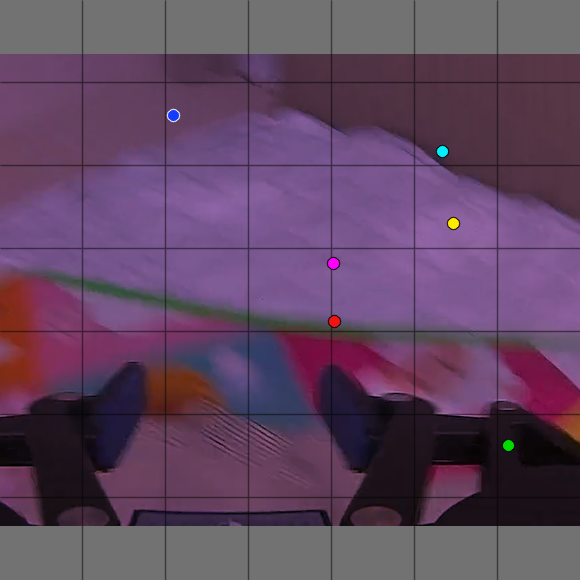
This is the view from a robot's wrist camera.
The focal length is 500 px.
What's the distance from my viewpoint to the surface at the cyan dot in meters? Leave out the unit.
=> 0.655
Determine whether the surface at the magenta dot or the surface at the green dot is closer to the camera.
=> surface at the green dot
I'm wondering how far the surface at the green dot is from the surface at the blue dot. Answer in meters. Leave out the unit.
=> 1.344
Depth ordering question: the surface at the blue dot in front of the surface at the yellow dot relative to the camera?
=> No
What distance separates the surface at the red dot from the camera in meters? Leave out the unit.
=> 0.431
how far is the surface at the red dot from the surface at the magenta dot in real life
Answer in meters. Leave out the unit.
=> 0.086
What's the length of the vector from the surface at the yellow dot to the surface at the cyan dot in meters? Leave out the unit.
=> 0.161
